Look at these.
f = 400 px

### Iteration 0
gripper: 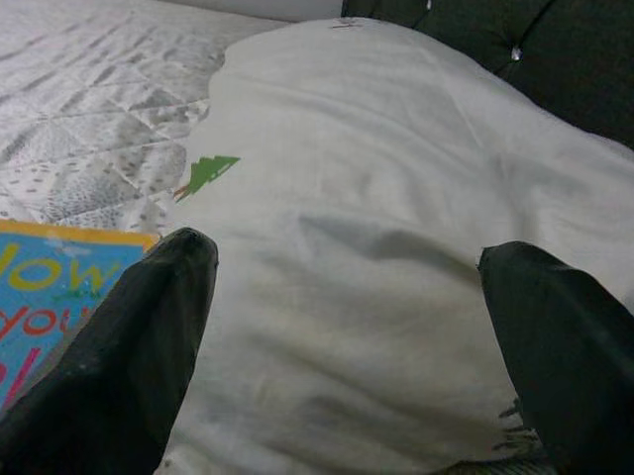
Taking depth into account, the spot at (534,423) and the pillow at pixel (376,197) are 0.13 m apart.

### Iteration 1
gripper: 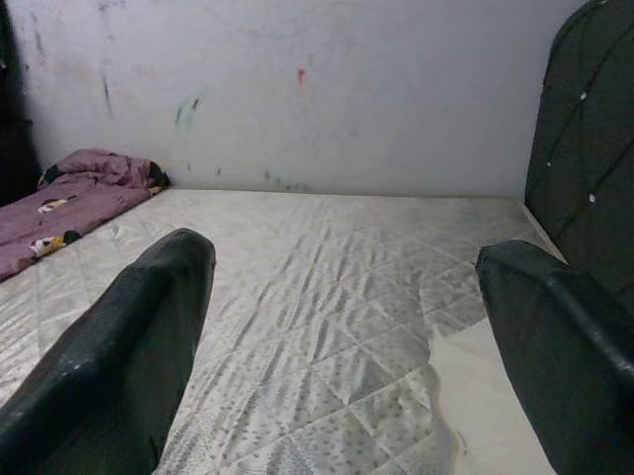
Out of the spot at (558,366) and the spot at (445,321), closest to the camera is the spot at (558,366).
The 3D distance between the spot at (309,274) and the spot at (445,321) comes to 0.32 m.
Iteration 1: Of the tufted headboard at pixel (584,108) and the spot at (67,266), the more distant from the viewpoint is the spot at (67,266).
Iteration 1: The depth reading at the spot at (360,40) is 1.20 m.

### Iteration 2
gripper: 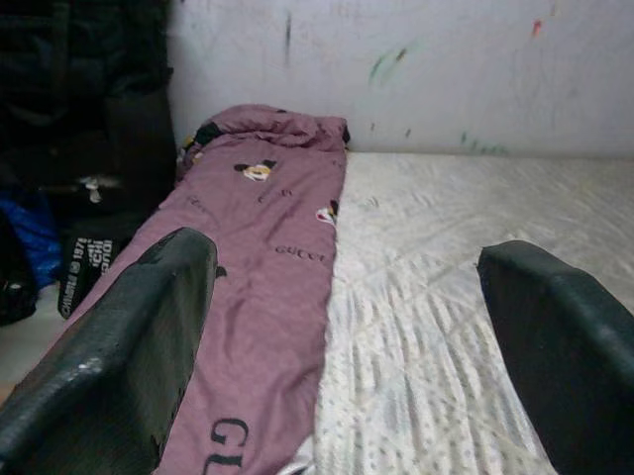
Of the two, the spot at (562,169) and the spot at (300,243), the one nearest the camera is the spot at (300,243).

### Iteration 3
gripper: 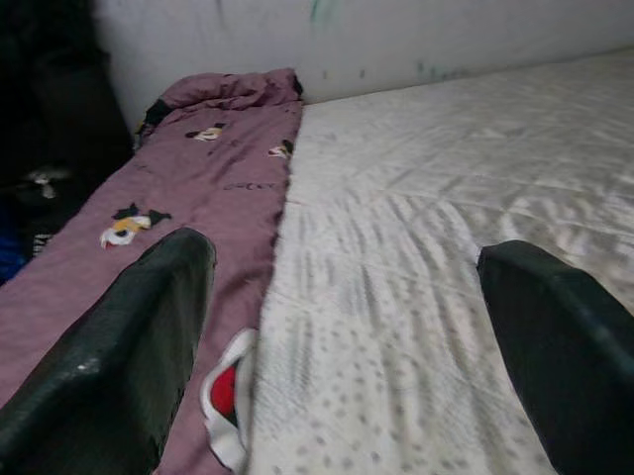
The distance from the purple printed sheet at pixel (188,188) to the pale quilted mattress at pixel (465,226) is 0.52 m.
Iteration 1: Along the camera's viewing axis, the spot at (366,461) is 0.52 m out.
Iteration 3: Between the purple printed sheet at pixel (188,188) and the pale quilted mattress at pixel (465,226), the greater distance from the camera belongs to the purple printed sheet.
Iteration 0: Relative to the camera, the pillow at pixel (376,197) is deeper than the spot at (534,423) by 0.11 m.
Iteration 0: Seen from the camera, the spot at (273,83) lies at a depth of 0.31 m.
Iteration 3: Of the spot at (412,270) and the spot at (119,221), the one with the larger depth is the spot at (119,221).
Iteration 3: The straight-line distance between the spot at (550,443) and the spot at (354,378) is 0.31 m.
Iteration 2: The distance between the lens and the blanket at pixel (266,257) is 0.78 m.
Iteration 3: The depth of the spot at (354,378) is 0.37 m.
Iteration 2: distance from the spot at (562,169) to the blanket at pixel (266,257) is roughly 1.04 m
